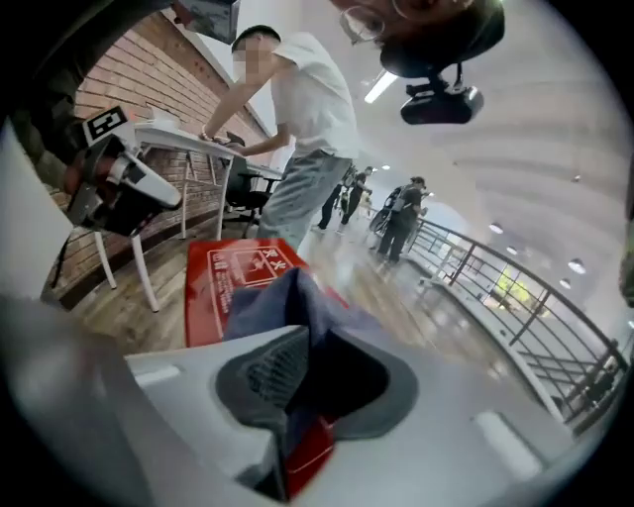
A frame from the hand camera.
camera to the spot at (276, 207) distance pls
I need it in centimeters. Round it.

The camera is 60 centimeters from the spot at (276, 207).

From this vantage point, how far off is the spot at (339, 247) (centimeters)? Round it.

It's 227 centimeters away.

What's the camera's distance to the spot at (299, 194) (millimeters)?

Its depth is about 588 millimeters.

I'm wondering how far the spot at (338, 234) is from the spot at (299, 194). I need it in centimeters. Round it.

Roughly 245 centimeters.

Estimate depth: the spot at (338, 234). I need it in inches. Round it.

About 118 inches.

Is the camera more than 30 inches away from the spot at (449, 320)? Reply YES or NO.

YES.

